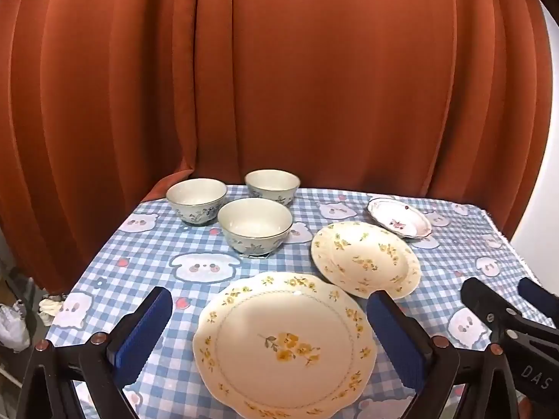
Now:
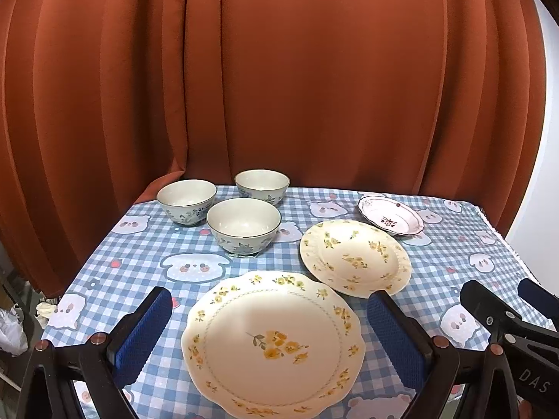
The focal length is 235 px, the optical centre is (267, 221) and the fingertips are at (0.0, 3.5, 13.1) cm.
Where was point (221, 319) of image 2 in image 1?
[233, 321]
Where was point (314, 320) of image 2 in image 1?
[326, 322]
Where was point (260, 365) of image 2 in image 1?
[272, 367]
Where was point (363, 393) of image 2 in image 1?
[373, 395]
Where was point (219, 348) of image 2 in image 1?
[231, 350]
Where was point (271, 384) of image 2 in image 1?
[283, 386]
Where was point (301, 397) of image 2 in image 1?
[313, 399]
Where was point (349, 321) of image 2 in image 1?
[360, 323]
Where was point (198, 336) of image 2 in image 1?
[209, 338]
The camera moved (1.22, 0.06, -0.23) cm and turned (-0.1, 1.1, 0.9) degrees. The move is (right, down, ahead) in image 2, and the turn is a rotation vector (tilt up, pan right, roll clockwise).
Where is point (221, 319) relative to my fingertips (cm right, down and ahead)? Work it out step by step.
Same point in image 1: (233, 321)
Lens distortion: small
Corrected for the turn = (233, 321) rotated by (0.1, -1.1, -0.9) degrees = (230, 321)
Disparity in x = 230 − 221 = 9 px, too small to triangulate
Estimated depth ≈ 28.5 cm
Right of the camera ≈ -6.0 cm
Down from the camera ≈ 12.9 cm
Offset = (right, down, depth) − fingertips = (-6.0, 12.9, 28.5) − (0.0, 3.5, 13.1) = (-6.0, 9.4, 15.4) cm
Between the fingers? no
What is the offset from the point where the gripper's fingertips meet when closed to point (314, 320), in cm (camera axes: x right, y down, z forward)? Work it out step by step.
Same point in image 1: (326, 322)
Lens distortion: small
Corrected for the turn = (326, 322) rotated by (0.1, -1.1, -0.9) degrees = (323, 320)
Disparity in x = 323 − 314 = 9 px, too small to triangulate
Estimated depth ≈ 29.5 cm
Right of the camera ≈ 6.4 cm
Down from the camera ≈ 13.4 cm
Offset = (right, down, depth) − fingertips = (6.4, 13.4, 29.5) − (0.0, 3.5, 13.1) = (6.4, 9.9, 16.4) cm
Between the fingers? no
